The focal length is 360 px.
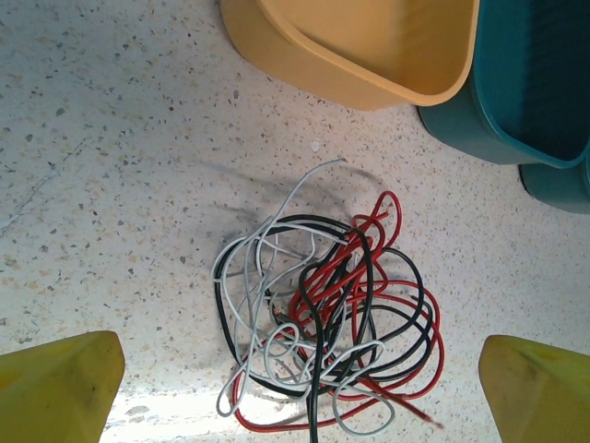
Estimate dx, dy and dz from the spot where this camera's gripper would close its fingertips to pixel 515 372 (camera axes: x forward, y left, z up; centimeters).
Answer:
(-1.4, -4.8, 0.1)

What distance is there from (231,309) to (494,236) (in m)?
0.275

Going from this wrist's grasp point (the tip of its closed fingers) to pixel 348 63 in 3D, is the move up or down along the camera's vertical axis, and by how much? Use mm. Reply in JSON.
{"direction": "up", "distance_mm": 114}

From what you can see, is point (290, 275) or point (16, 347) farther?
point (290, 275)

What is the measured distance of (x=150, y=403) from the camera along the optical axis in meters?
0.196

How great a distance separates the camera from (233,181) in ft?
0.724

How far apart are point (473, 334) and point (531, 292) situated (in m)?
0.107

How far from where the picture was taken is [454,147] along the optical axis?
1.010 ft

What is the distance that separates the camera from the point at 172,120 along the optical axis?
0.203m

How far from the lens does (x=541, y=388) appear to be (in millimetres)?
71

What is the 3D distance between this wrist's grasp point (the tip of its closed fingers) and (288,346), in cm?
14.4

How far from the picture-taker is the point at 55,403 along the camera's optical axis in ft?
0.229

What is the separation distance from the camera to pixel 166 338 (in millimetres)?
201

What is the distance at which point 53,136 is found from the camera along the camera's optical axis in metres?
0.175

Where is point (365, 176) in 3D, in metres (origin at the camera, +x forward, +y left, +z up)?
(0.273, -0.054, 0.034)

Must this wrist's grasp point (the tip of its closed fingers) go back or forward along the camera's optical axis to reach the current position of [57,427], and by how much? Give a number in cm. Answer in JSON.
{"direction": "back", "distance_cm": 2.2}

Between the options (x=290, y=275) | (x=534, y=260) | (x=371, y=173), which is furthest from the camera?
(x=534, y=260)

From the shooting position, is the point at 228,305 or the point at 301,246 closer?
the point at 228,305

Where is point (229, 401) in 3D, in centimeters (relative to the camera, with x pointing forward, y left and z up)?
(21.9, 4.0, -11.0)

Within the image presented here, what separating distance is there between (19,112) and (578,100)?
0.415 metres

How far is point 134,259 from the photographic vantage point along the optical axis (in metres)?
0.193

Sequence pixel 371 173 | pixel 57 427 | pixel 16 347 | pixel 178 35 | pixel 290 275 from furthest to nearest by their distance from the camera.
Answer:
pixel 371 173 > pixel 290 275 > pixel 178 35 > pixel 16 347 > pixel 57 427

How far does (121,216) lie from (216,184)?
0.182 ft

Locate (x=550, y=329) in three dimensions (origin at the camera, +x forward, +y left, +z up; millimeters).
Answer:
(409, -295, -124)

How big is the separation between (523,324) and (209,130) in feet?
1.235

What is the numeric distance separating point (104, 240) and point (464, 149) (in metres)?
0.281

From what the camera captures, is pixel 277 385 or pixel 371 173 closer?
pixel 277 385
